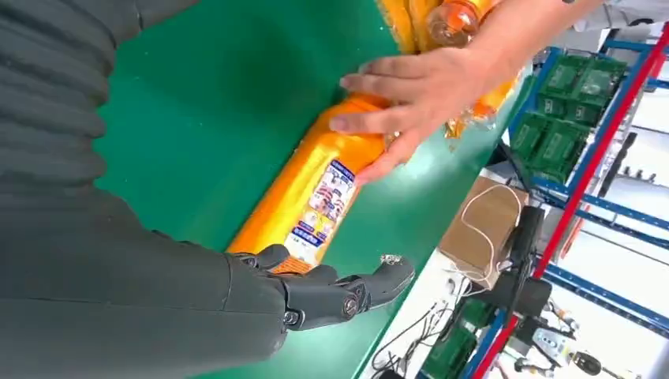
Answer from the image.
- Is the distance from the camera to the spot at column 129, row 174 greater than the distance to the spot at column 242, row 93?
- No
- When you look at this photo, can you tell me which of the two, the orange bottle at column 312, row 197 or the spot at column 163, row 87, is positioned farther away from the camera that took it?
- The orange bottle at column 312, row 197 is deeper.
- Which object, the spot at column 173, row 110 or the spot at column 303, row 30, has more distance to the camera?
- The spot at column 303, row 30 is deeper.
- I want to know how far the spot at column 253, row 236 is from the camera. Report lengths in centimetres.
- Estimated at 31.4 cm.
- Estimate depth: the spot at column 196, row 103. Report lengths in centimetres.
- Maybe 25.6 cm.
